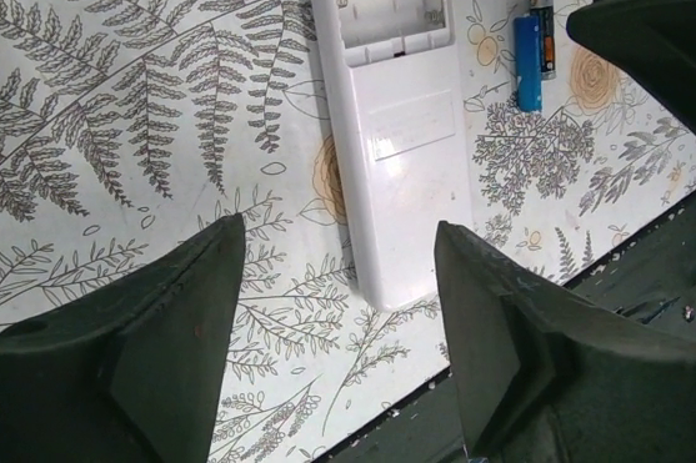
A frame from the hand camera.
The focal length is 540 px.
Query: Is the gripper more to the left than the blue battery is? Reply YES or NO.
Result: YES
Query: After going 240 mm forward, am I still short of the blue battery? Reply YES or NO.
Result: NO
